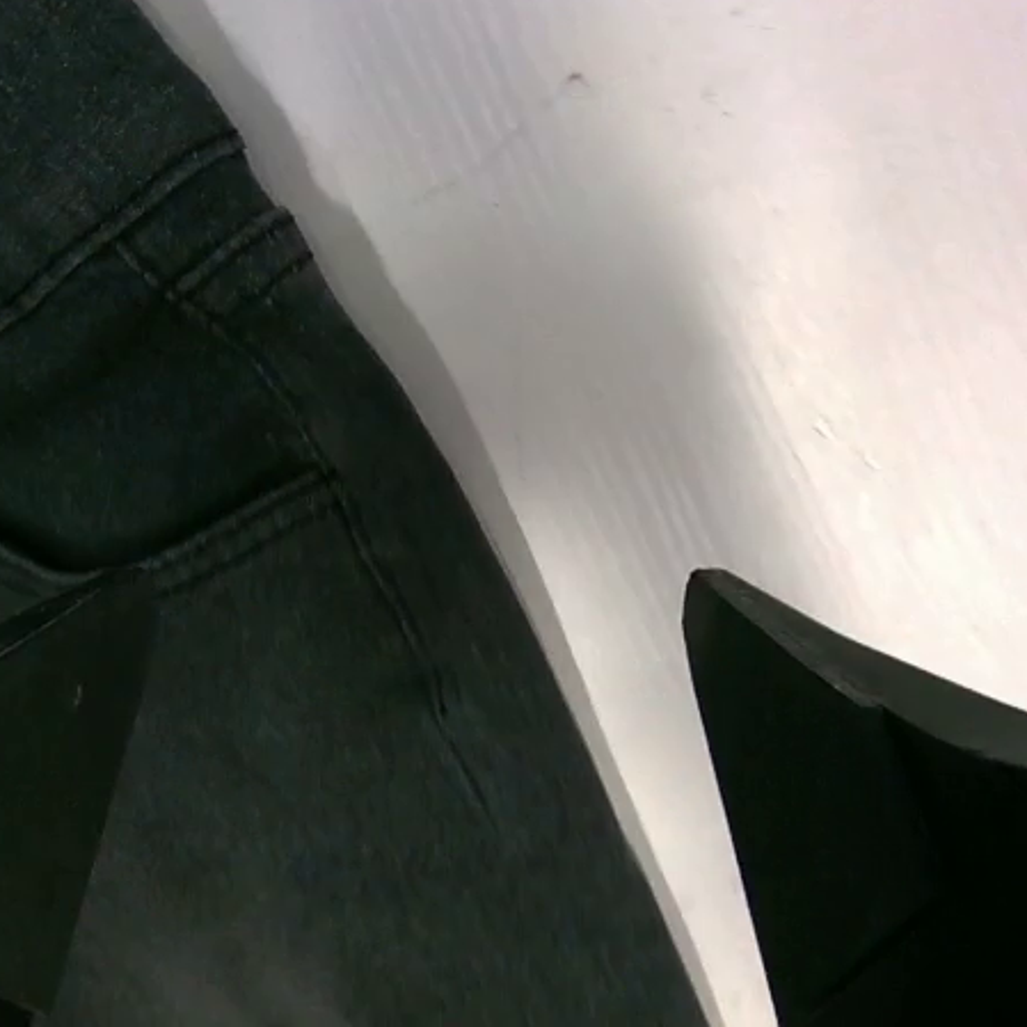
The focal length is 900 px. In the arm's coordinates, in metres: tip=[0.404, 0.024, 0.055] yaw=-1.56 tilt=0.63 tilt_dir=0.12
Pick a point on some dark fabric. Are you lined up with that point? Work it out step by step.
Dark fabric: at (28, 346)
Going straight down, the gripper lands at: (438, 514)
Offset right in the picture ≈ -0.083 m
Offset up in the picture ≈ 0.037 m
Picture right, in the arm's axes = (cos(yaw), sin(yaw)) = (cos(-1.56), sin(-1.56)) = (0.011, -1.000)
Picture up, in the arm's axes = (-sin(yaw), cos(yaw)) = (1.000, 0.011)
Move = offset right × picture right + offset up × picture up = -0.083 × (0.011, -1.000) + 0.037 × (1.000, 0.011) = (0.036, 0.083) m
Target = tip + move = (0.404, 0.024) + (0.036, 0.083) = (0.440, 0.107) m
Length of the move = √(0.036² + 0.083²) = 0.090 m
Lined up (within 0.02 m)? 0.090 ≥ 0.02, so no
